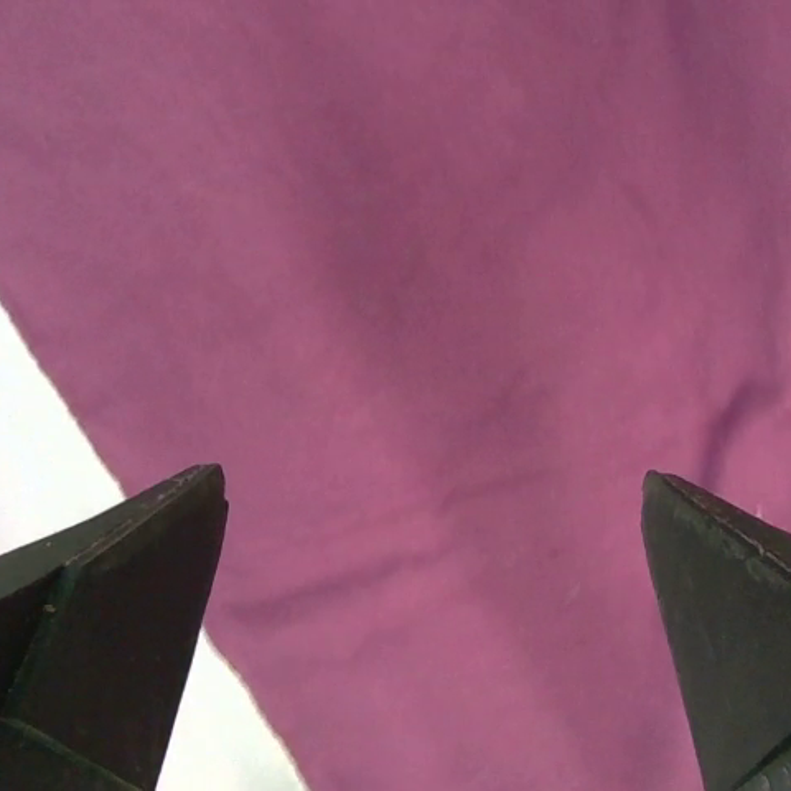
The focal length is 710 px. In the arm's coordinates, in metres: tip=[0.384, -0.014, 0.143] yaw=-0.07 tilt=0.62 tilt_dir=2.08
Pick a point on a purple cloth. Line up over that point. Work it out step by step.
Purple cloth: pixel (435, 256)
Spot straight below the gripper: (560, 335)
Error right in the picture ~ -0.047 m
Error up in the picture ~ 0.027 m
Picture right, in the arm's axes = (cos(yaw), sin(yaw)) = (cos(-0.07), sin(-0.07)) = (0.998, -0.070)
Picture up, in the arm's axes = (-sin(yaw), cos(yaw)) = (0.070, 0.998)
Move = error right * picture right + error up * picture up = -0.047 * (0.998, -0.070) + 0.027 * (0.070, 0.998) = (-0.045, 0.030) m
New position = tip + move = (0.384, -0.014) + (-0.045, 0.030) = (0.339, 0.016) m
Length of the move = sqrt((-0.045)**2 + 0.030**2) = 0.054 m
Lined up before the move (within 0.02 m)? 0.054 >= 0.02, so no
